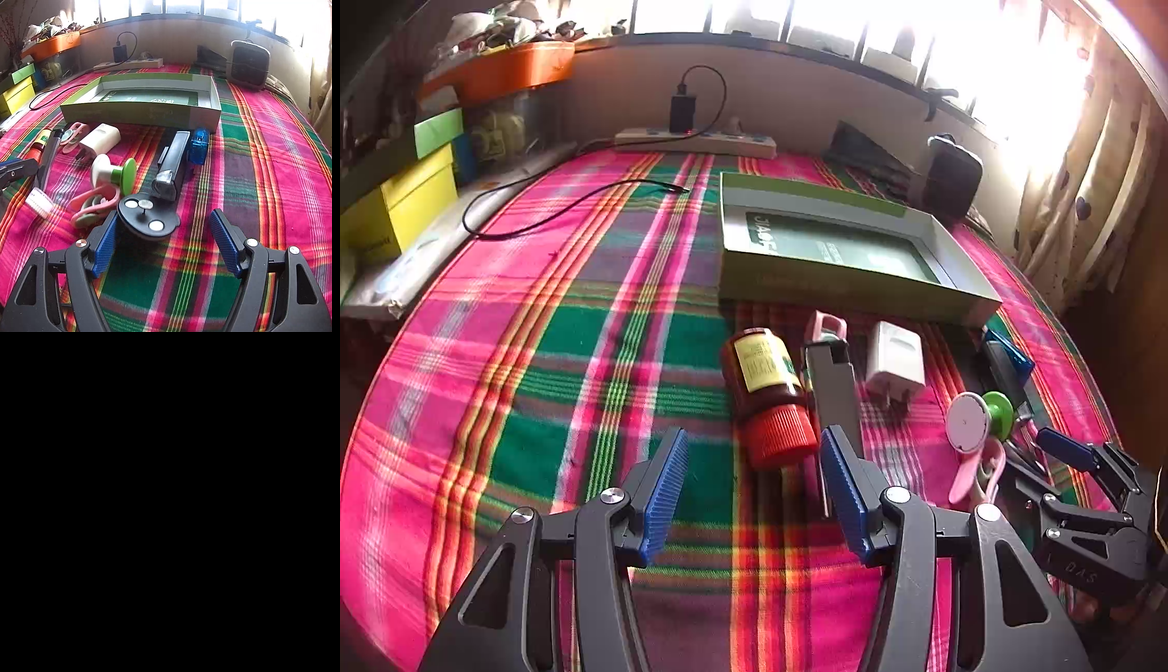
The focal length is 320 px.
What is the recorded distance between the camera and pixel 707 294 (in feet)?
0.645

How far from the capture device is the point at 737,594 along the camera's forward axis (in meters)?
0.094

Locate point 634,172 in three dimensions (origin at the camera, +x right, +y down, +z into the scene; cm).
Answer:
(-14.6, -22.2, 33.0)

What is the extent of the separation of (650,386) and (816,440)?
82 millimetres

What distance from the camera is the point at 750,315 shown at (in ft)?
0.625

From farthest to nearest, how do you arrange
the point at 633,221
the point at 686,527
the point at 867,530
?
the point at 633,221
the point at 686,527
the point at 867,530

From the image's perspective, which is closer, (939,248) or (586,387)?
(586,387)

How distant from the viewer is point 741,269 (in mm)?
177

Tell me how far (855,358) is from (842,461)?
10.3 centimetres

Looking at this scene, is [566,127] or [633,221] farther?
[566,127]

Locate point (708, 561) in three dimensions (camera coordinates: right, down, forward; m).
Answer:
(-0.017, 0.080, 0.102)

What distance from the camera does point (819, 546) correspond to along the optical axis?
0.111 meters

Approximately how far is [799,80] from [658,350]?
21.92 inches

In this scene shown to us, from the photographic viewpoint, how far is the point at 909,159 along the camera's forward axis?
510 mm

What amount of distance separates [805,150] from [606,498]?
2.062 ft

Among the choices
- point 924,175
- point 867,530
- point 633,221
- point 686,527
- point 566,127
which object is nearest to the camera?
point 867,530

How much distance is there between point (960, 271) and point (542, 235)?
1.288ft

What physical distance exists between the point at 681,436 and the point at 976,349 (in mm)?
236

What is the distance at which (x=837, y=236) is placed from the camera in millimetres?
280

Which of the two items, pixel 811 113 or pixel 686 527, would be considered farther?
pixel 811 113

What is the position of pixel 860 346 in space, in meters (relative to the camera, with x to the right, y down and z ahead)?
(0.066, -0.003, 0.191)

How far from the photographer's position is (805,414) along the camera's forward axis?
0.122m

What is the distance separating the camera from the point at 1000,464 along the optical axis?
12.8cm
